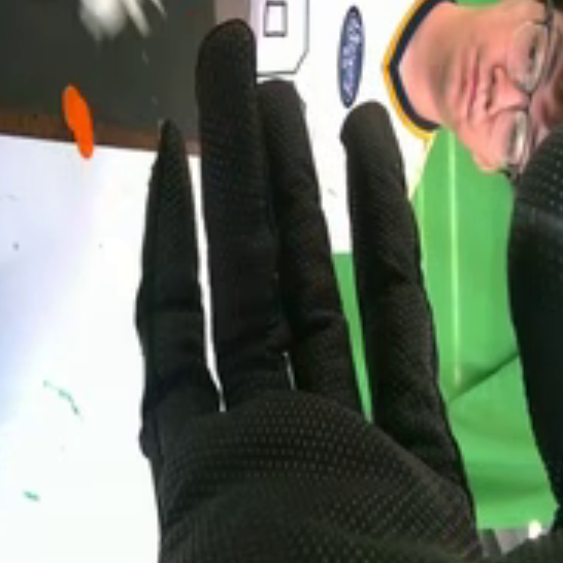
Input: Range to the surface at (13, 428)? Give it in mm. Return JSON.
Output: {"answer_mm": 144}
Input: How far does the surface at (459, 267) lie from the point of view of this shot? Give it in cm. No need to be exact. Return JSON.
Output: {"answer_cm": 116}
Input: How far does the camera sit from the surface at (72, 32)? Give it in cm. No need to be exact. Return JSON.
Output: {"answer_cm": 18}
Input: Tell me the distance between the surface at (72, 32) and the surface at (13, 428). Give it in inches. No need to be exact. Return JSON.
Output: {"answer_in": 4}
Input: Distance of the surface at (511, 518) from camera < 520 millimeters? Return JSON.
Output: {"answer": false}
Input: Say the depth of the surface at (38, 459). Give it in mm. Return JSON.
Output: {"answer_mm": 154}
